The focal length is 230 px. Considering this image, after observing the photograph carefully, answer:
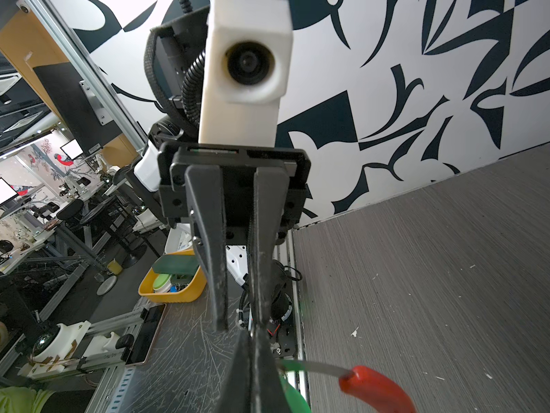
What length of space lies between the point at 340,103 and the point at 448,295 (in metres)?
0.447

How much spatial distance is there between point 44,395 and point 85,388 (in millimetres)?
152

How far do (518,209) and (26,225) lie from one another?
136.00 inches

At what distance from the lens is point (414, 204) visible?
628 mm

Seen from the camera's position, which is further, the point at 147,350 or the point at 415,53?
the point at 147,350

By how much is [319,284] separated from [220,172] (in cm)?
49.0

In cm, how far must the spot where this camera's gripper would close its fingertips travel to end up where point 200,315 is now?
60.8

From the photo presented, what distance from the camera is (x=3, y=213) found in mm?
2163

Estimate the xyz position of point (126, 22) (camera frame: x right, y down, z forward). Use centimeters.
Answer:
(-33.5, -38.7, 49.1)

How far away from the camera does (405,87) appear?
1.946ft

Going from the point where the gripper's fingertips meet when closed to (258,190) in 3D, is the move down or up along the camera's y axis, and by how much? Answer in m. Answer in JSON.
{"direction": "up", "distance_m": 0.059}

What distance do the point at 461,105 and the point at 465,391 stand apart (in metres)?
0.575

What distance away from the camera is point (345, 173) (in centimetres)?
71.4

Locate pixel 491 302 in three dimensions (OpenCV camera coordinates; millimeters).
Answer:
(350, 146, 416)

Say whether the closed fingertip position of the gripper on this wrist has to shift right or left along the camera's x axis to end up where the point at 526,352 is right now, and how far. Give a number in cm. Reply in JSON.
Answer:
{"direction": "right", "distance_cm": 35.7}

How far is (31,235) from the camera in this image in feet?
7.046

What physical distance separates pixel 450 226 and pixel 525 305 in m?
0.179

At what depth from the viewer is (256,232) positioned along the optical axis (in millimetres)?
118

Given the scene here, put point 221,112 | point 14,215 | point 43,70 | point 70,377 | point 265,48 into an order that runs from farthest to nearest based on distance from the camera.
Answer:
point 14,215 > point 70,377 > point 43,70 > point 221,112 > point 265,48

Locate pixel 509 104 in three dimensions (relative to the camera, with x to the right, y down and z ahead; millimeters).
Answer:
(558, -228, 623)

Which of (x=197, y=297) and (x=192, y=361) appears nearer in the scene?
(x=192, y=361)

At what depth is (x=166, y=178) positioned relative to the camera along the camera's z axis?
0.473 feet

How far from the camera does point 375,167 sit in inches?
27.78

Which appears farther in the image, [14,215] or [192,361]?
[14,215]

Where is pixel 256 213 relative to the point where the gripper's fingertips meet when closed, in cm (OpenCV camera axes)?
(0.1, -4.8, 2.9)

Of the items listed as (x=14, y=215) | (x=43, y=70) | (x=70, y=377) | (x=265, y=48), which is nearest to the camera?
(x=265, y=48)

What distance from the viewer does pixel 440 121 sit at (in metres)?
0.639
